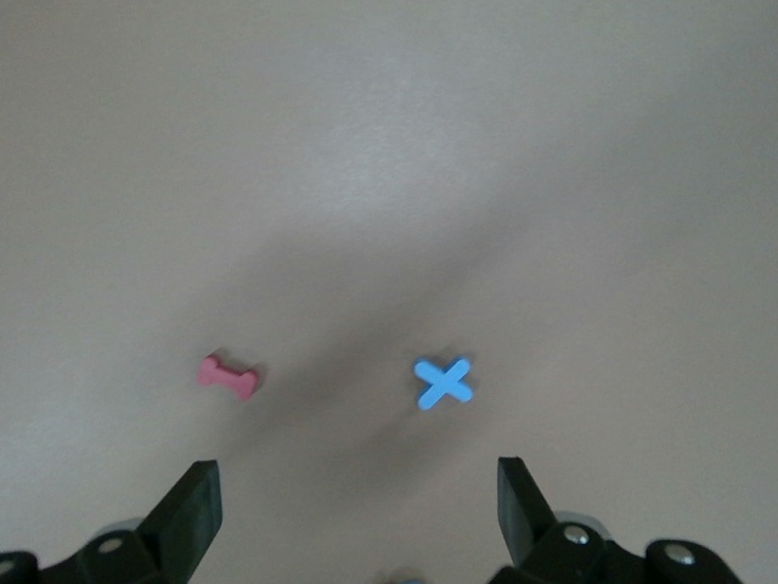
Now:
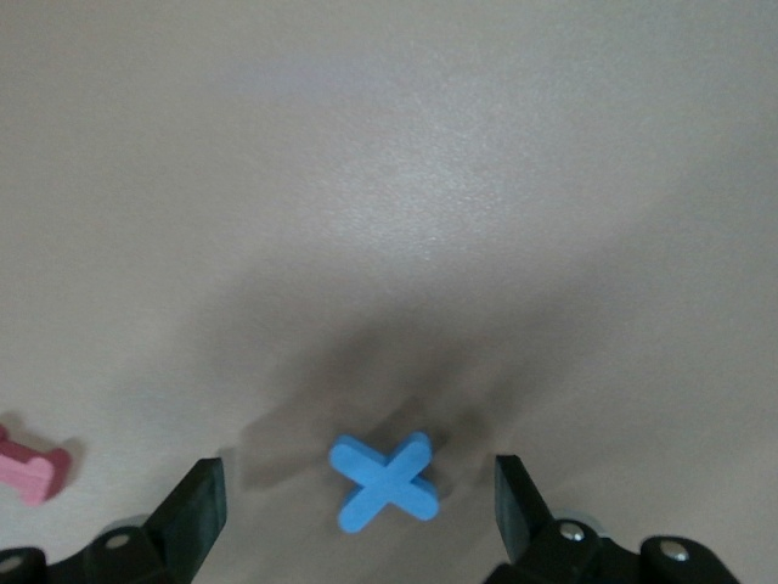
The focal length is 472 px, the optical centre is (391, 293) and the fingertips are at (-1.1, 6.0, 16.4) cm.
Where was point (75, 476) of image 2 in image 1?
[262, 384]
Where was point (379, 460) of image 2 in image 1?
[440, 371]
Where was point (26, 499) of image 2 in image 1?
[240, 395]
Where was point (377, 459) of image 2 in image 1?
[439, 370]
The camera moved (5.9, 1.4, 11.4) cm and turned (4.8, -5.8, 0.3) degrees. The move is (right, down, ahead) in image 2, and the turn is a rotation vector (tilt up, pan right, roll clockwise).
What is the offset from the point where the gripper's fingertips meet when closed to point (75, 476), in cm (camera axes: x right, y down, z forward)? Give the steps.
Same point in image 1: (262, 384)
Lens distortion: small
Corrected for the turn = (262, 384) rotated by (-4.8, 5.8, -0.3) degrees = (311, 424)
Shift in x = 311 − 75 = 236 px
Pixels from centre = 311 − 391 = -80 px
Depth = (focal length × move right − pixels from centre × move ahead) / shift = (472 × 5.9 − (-80) × 11.4) / 236 = (2784.8 − (-912)) / 236 = 3696.8 / 236 = 15.7 cm
Right of the camera ≈ -10.7 cm
Down from the camera ≈ 6.1 cm
From the fingertips = (right, down, depth) − fingertips = (-10.7, 6.1, 15.7) − (-1.1, 6.0, 16.4) = (-9.6, 0.1, -0.7) cm
Is that point where the fingertips would close? no
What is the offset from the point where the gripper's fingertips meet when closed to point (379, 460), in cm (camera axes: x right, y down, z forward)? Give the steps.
Same point in image 1: (440, 371)
Lens distortion: small
Corrected for the turn = (440, 371) rotated by (-4.8, 5.8, -0.3) degrees = (491, 414)
Shift in x = 491 − 379 = 112 px
Pixels from centre = 491 − 391 = 100 px
Depth = (focal length × move right − pixels from centre × move ahead) / shift = (472 × 5.9 − 100 × 11.4) / 112 = (2784.8 − 1140) / 112 = 1644.8 / 112 = 14.7 cm
Right of the camera = (x − centre x) × depth / focal length = (379 − 391) × 14.7 / 472 = -0.4 cm
Down from the camera = (y − centre y) × depth / focal length = (460 − 293) × 14.7 / 472 = 5.2 cm
From the fingertips = (right, down, depth) − fingertips = (-0.4, 5.2, 14.7) − (-1.1, 6.0, 16.4) = (0.7, -0.8, -1.7) cm
Is that point where the fingertips would close? yes
